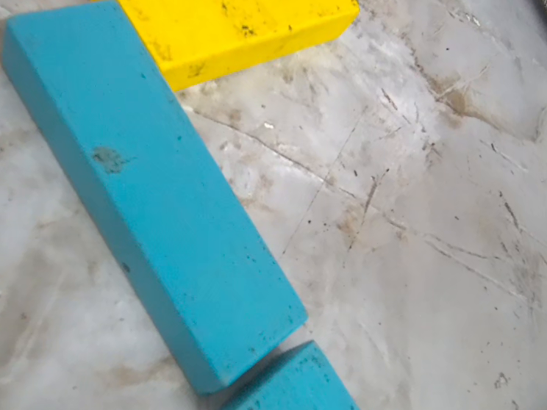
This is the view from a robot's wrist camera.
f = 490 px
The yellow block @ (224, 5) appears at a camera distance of 141 millimeters.
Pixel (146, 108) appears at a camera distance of 113 millimeters.
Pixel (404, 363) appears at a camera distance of 145 millimeters.
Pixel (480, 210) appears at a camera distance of 198 millimeters.
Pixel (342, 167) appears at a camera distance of 164 millimeters.
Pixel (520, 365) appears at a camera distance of 173 millimeters.
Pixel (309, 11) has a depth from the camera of 161 millimeters.
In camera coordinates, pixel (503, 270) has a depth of 190 millimeters.
